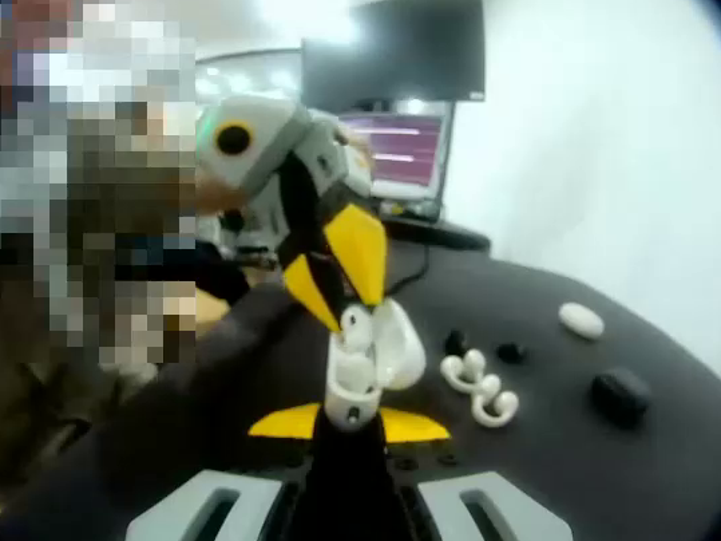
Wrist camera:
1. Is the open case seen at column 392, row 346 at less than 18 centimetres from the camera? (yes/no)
Yes.
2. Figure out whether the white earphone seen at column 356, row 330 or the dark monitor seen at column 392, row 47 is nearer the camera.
In the comparison between the dark monitor seen at column 392, row 47 and the white earphone seen at column 356, row 330, the closer to the camera is the white earphone.
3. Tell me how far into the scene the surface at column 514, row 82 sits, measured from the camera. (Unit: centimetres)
The distance between the lens and the surface at column 514, row 82 is 93.0 centimetres.
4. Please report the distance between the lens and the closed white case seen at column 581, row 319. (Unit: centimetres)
The camera sees the closed white case seen at column 581, row 319 at a depth of 23.7 centimetres.
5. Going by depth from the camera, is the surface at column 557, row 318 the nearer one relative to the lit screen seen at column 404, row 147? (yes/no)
Yes.
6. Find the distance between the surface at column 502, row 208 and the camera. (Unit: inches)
The range from the camera to the surface at column 502, row 208 is 44.9 inches.
